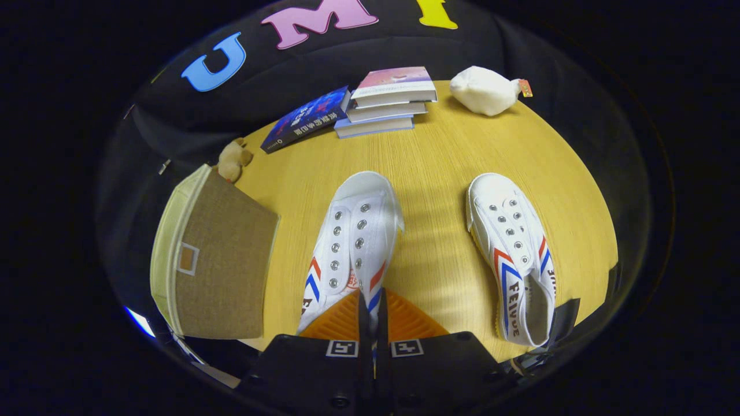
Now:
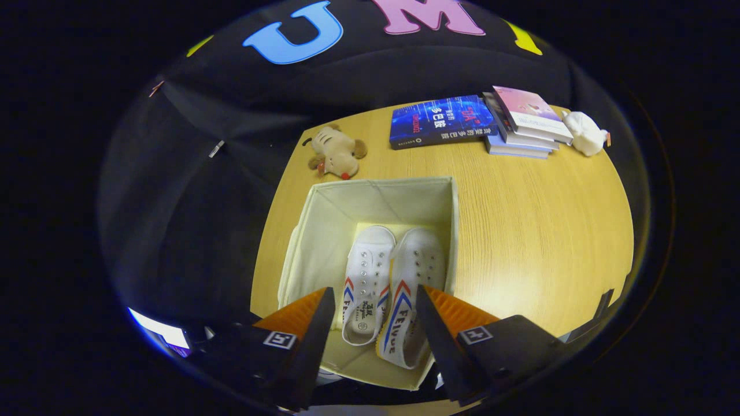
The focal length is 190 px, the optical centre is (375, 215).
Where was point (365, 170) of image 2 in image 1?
[245, 175]
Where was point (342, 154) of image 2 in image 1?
[227, 164]
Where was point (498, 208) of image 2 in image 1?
[324, 192]
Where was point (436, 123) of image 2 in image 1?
[293, 122]
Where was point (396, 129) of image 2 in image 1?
[270, 135]
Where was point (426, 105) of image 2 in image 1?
[303, 107]
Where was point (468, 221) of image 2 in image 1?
[293, 208]
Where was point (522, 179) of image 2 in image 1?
[366, 156]
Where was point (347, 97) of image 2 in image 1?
[256, 112]
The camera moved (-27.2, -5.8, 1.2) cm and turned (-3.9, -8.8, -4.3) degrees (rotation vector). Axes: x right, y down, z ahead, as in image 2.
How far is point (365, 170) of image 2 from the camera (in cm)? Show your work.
Same point in image 1: (245, 175)
Lens distortion: too large to triangulate
Estimated depth ≈ 47.5 cm
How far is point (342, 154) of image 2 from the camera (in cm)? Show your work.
Same point in image 1: (227, 164)
Lens distortion: too large to triangulate
Estimated depth ≈ 45.7 cm
